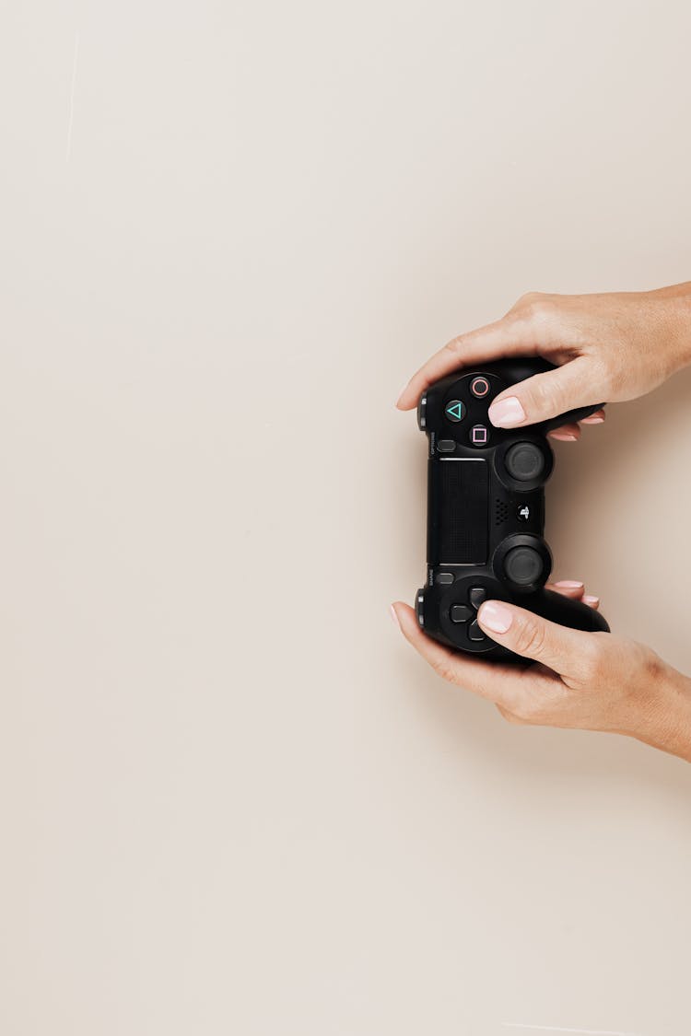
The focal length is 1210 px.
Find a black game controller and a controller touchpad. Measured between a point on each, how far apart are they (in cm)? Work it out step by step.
Black game controller: at (488, 511), depth ≈ 67.3 cm
Controller touchpad: at (462, 511), depth ≈ 67.3 cm
Offset in the image plane ≈ 1.4 cm
Depth offset = 67.3 − 67.3 = 0.0 cm
Total distance = √(offset in the image plane² + depth offset²) = √(1.4² + 0.0²) = 1.4 cm
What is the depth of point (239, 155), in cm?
73.4
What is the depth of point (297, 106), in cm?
73.2
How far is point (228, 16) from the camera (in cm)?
73.5
